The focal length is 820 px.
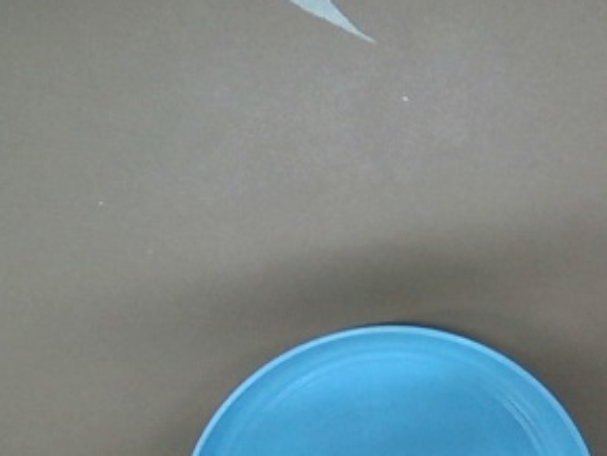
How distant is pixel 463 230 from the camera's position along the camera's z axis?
15.13 inches

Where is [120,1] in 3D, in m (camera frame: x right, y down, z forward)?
(-0.081, -0.103, 0.395)

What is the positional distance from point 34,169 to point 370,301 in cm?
16.8

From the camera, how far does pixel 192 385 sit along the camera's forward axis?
1.318 feet

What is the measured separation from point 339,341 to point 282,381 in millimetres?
34

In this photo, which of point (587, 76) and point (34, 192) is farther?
point (34, 192)

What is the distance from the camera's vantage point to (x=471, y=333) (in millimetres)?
387

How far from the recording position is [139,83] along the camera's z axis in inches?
15.60

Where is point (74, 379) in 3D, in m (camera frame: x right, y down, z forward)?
(-0.107, 0.073, 0.407)

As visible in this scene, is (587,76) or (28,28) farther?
(28,28)

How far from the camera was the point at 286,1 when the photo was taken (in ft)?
1.270

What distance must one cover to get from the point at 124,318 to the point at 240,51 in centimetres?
13.7

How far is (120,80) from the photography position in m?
0.397

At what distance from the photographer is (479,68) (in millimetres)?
379

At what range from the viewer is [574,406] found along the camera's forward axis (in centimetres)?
38.3

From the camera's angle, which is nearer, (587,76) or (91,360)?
(587,76)

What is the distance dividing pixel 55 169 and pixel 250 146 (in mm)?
91

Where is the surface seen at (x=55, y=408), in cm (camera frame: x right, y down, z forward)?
(-11.7, 8.7, 40.9)

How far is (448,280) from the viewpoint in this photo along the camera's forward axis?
1.267 feet

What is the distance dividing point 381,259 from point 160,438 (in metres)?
0.138

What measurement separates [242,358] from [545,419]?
0.483 feet
